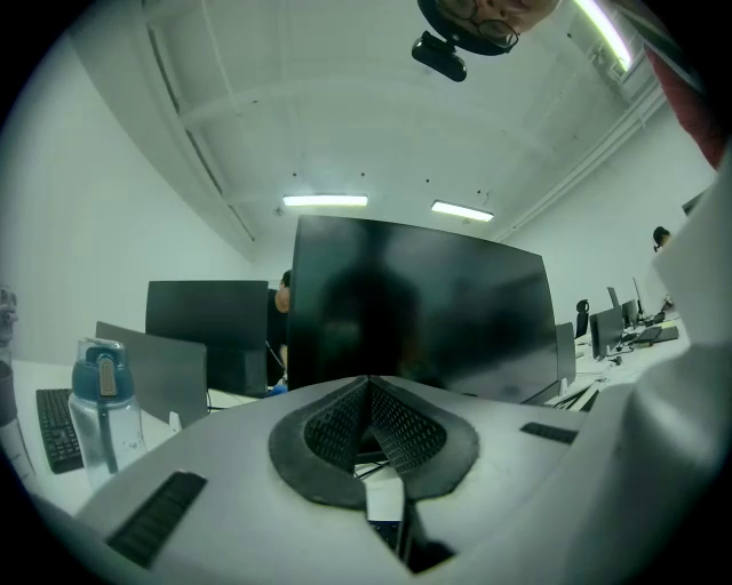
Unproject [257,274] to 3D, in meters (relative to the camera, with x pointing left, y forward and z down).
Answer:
(2.244, 3.193, -0.350)

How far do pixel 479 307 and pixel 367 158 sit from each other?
264.7 cm

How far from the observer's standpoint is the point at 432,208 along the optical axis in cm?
231.0

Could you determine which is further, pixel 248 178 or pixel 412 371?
pixel 248 178

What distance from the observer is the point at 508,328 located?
0.299 metres

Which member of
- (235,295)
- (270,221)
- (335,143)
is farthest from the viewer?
(270,221)

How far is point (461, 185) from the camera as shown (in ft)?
8.017

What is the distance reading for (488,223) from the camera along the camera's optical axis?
3.116 metres

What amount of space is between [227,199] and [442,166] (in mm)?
3529

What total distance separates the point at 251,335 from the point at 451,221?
3.807m

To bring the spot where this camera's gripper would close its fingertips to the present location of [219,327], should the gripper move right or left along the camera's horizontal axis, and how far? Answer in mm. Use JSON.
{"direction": "left", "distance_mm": 498}

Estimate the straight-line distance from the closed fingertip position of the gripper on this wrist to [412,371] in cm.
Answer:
15.9

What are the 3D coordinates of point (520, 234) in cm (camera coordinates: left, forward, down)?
(-292.7, 254.2, -108.7)

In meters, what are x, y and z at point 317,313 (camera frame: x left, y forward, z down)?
(0.065, 0.220, 0.029)

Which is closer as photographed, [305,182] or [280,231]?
[305,182]

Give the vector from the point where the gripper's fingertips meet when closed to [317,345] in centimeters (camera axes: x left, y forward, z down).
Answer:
(7.2, 10.3, 1.7)

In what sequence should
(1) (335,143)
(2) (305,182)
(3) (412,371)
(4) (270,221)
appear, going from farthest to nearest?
(4) (270,221) > (2) (305,182) > (1) (335,143) > (3) (412,371)

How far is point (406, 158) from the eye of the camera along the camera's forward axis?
81.85 inches

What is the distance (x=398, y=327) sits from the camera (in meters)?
0.244

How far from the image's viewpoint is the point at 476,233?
3.468m

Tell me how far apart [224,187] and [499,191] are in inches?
187.87

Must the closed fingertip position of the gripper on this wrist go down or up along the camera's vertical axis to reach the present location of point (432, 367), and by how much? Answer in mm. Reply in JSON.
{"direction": "down", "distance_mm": 67}

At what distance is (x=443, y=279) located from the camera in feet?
0.898

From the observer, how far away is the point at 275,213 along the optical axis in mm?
2366

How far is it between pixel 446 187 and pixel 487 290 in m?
3.063

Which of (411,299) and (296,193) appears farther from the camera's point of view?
(296,193)

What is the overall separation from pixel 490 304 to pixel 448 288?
10.7 cm
